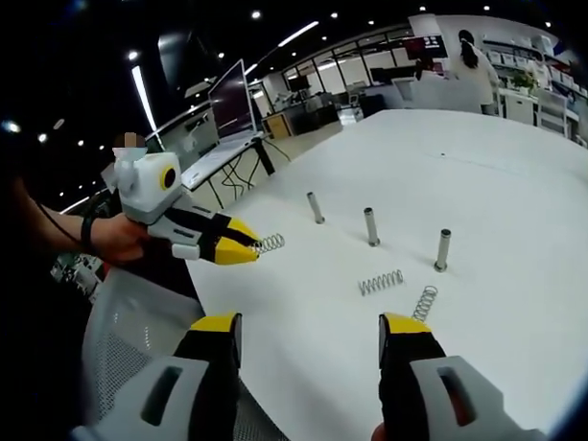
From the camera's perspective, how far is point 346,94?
4.63 meters

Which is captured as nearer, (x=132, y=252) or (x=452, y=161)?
(x=132, y=252)

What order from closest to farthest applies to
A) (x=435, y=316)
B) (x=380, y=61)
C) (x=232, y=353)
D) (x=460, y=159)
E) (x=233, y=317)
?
(x=232, y=353)
(x=233, y=317)
(x=435, y=316)
(x=460, y=159)
(x=380, y=61)

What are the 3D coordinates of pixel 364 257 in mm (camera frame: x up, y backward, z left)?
(-49, -258, -95)

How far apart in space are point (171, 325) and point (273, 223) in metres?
0.28

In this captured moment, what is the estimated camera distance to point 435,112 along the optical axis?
0.69 meters

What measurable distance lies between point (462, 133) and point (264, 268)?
695 mm

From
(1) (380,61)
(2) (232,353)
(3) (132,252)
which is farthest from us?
(1) (380,61)

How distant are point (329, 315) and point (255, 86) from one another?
6.47 m

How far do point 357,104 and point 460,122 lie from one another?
15.734ft

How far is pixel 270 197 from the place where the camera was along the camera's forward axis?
21.08 inches

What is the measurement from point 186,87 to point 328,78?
389.9 cm

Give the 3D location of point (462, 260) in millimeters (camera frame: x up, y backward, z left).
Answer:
(-47, -182, -206)

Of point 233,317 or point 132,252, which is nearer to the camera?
point 233,317

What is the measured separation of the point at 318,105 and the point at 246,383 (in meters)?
5.62

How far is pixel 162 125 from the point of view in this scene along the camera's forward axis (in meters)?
4.46

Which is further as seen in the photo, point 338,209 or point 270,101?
point 270,101

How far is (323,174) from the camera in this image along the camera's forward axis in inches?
20.35

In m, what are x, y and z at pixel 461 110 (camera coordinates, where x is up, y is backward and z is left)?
(0.674, -0.758, -0.975)

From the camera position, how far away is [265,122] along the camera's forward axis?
16.444 feet

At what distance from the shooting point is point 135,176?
6.26 inches

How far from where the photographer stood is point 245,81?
1.501 feet

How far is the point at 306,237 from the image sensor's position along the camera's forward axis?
1.122 feet
